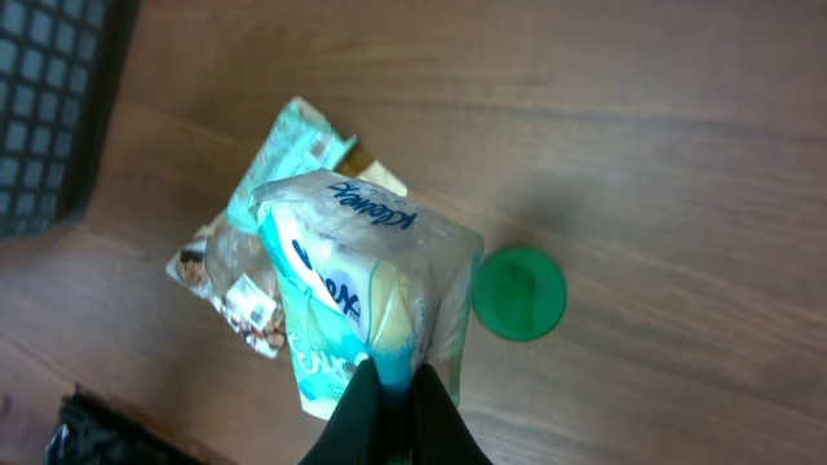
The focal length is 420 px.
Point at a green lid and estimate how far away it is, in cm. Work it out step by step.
Pixel: (521, 283)
Endpoints: (519, 248), (519, 340)
Size in the image = 340 − 248 = 92 px
True size ≈ 6.2 cm
Depth = focal length × true size ÷ size in the image = 420 × 6.2 ÷ 92 = 28.3 cm
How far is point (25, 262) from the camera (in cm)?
56.0
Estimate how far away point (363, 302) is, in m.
0.09
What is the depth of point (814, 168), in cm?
30.3
